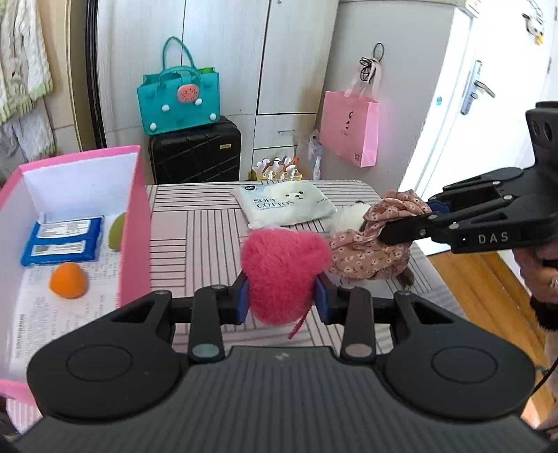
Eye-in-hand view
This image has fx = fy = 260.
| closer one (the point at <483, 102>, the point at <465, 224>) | The point at <465, 224> |
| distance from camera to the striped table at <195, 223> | 14 inches |
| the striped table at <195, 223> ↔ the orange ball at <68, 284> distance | 8 inches |
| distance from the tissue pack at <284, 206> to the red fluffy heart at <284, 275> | 10 inches |
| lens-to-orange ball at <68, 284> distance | 8 inches |
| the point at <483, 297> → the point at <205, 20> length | 76 inches |
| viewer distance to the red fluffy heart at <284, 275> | 5 inches |
